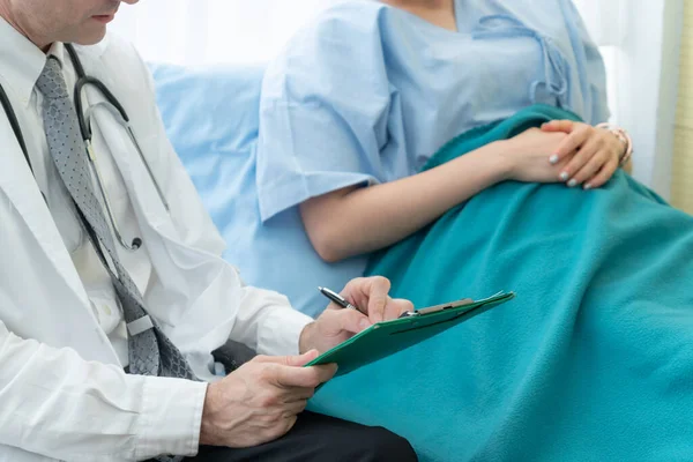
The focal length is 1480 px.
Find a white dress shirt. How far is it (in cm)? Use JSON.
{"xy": [74, 225], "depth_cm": 196.5}
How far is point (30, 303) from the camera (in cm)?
184.7
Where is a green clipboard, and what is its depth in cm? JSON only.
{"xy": [403, 332], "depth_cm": 174.0}
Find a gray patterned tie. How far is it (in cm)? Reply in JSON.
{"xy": [98, 229], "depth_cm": 195.3}
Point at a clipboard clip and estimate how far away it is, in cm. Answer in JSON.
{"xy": [437, 308], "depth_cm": 178.4}
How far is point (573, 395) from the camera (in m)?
2.06
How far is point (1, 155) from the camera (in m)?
1.84
